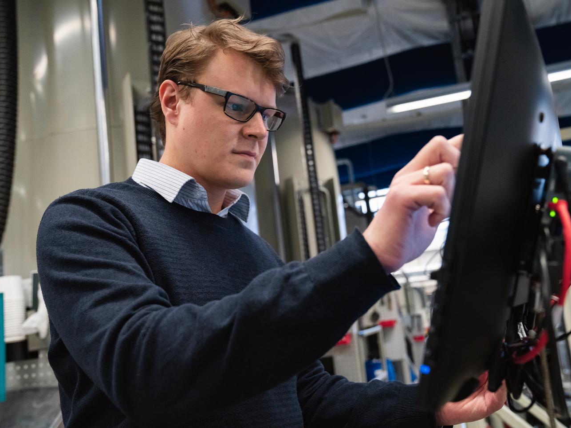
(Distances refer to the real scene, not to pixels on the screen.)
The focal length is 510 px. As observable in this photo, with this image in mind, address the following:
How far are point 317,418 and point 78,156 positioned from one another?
154cm

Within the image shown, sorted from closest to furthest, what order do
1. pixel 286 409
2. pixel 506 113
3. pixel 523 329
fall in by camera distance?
1. pixel 506 113
2. pixel 523 329
3. pixel 286 409

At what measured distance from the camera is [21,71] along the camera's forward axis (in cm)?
224

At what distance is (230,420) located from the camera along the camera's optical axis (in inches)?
31.8

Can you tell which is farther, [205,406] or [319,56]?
[319,56]

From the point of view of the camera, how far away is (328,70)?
226 inches

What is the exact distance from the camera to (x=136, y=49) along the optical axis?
7.37 feet

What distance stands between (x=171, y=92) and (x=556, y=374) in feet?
2.76

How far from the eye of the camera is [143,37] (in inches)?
89.0

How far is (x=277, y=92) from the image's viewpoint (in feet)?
3.82

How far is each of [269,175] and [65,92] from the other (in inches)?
71.1

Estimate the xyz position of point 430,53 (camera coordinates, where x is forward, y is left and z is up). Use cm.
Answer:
(548, -156, 173)

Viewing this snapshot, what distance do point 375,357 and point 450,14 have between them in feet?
11.0

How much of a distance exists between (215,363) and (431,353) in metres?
0.21

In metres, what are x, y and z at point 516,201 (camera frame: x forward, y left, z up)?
(0.53, -0.24, 0.01)

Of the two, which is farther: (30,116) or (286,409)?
(30,116)

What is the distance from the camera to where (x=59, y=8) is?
2199mm

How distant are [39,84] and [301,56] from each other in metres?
3.53

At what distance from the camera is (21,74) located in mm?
2237

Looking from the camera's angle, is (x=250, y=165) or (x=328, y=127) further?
(x=328, y=127)

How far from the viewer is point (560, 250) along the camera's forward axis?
1.72 feet

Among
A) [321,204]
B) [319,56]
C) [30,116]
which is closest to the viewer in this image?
[30,116]

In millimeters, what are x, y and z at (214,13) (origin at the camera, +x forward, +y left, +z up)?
(2690, 372, 1050)
